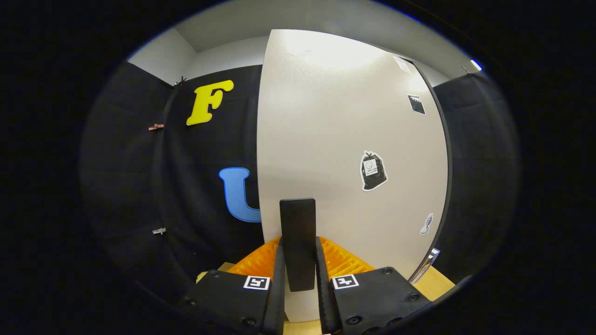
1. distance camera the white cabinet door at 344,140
0.175 m
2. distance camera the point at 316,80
0.168 m
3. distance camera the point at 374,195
0.181 m
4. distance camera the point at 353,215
0.177 m
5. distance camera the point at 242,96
0.665 m
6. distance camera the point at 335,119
0.173 m
